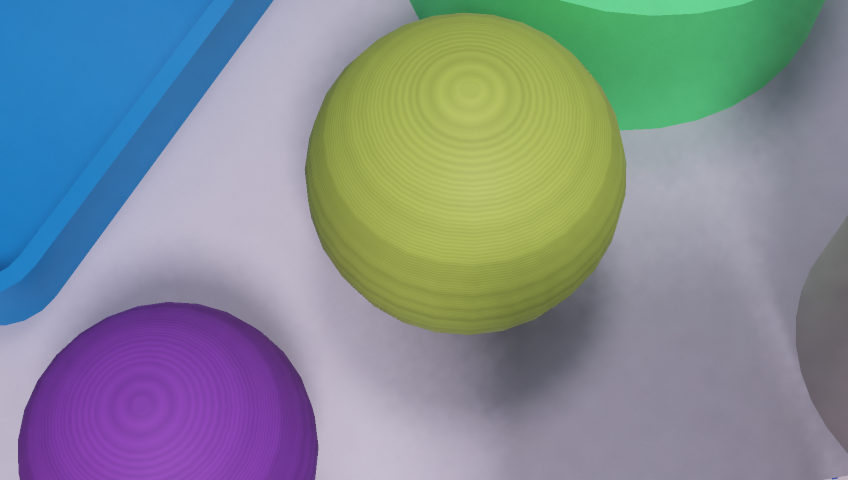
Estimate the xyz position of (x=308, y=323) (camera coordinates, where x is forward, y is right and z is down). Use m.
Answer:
(0.284, -0.026, 0.019)

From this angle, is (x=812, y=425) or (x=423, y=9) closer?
(x=812, y=425)

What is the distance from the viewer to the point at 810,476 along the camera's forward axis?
269 millimetres

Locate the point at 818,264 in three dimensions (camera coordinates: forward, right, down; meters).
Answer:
(0.277, 0.087, 0.005)

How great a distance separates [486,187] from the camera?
9.04 inches

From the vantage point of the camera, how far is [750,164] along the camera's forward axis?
11.87 inches

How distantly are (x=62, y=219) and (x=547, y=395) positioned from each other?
0.114 metres

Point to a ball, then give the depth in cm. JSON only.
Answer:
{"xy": [465, 173], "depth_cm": 22.9}

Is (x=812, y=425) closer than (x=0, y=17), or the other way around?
(x=812, y=425)

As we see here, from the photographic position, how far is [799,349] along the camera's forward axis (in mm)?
280

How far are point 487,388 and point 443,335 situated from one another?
1.6cm

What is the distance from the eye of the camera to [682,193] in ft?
0.978

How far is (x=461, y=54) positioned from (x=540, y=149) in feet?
0.078

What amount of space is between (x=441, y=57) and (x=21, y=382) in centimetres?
12.1

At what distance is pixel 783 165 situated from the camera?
0.301 m

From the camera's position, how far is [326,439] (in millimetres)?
273

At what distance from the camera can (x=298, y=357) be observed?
28.1cm
